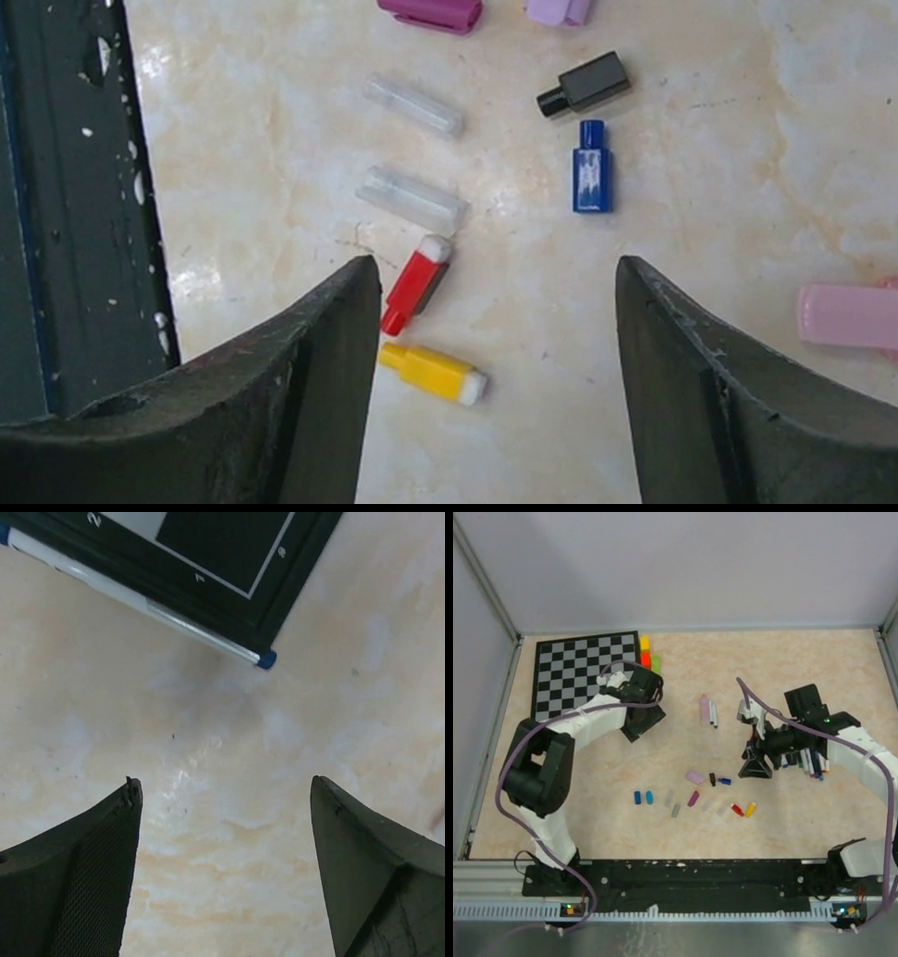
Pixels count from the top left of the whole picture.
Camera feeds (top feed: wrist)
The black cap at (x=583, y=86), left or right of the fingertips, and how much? 1.1 in to the right.
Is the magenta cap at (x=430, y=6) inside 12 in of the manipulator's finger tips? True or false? True.
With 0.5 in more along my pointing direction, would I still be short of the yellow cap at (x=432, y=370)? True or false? True.
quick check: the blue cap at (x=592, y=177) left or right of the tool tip Right.
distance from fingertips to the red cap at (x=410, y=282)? 4.7 in.
